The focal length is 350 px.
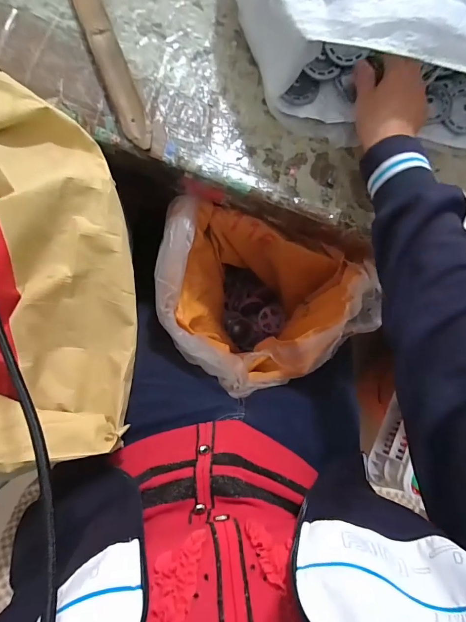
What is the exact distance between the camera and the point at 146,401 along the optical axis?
0.457 meters

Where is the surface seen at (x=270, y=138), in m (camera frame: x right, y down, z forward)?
(0.046, -0.209, 0.440)

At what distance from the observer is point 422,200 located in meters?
0.325

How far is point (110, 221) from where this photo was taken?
33.3 cm

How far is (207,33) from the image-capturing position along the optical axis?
1.485 ft

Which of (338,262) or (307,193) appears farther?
(338,262)

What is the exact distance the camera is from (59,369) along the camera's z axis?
355 millimetres

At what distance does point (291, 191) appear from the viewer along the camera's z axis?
434 mm

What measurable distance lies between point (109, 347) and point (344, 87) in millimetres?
422

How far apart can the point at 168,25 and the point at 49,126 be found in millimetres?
242

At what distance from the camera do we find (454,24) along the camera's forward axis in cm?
32.9

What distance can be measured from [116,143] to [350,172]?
281 mm

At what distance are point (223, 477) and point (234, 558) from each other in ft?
0.360

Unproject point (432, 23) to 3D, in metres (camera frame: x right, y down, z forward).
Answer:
(0.175, -0.251, 0.323)

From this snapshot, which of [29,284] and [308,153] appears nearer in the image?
[29,284]

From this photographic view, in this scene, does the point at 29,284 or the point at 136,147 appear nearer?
the point at 29,284

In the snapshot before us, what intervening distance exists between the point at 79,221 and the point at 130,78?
0.207 meters

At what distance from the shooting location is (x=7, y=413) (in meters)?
0.337

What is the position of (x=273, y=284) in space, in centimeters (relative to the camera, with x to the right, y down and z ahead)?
(7.3, -4.7, 65.3)

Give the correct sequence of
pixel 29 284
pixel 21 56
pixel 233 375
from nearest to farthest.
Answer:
1. pixel 29 284
2. pixel 21 56
3. pixel 233 375

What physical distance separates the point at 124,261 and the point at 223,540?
0.822ft

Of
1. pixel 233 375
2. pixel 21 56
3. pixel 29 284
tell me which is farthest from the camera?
pixel 233 375

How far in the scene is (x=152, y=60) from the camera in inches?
17.20
